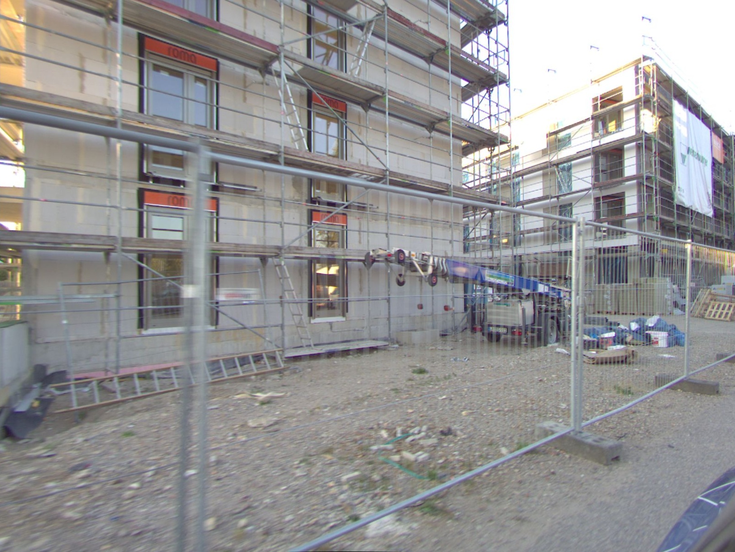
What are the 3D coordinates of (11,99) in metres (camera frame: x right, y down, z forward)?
(-1.06, -0.51, 1.31)

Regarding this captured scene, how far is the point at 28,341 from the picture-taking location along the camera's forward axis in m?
6.90

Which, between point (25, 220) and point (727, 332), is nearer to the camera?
point (25, 220)

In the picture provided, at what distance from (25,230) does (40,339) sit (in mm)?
1741

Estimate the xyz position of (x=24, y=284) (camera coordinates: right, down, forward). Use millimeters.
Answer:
(-5628, 135, 7221)

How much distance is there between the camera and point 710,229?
33.1 meters

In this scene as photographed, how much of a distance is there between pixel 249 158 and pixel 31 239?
20.2 feet

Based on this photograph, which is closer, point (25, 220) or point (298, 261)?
point (25, 220)

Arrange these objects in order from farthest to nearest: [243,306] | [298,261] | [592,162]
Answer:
[592,162]
[298,261]
[243,306]

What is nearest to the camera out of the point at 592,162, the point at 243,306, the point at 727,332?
the point at 243,306

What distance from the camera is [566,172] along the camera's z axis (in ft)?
99.2

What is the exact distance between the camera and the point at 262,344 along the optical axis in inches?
399

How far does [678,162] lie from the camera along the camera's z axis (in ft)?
88.3

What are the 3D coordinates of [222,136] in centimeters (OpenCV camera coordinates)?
(-54, -49, 165)

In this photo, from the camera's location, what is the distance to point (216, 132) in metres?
1.64

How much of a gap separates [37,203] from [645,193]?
31319mm

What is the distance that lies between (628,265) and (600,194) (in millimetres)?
4694

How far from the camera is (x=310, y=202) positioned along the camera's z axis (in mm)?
11088

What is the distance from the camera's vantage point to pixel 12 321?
6.37 metres

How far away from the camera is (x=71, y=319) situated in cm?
767

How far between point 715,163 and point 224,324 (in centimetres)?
3649

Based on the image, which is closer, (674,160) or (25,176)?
(25,176)

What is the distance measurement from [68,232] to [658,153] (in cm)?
3143
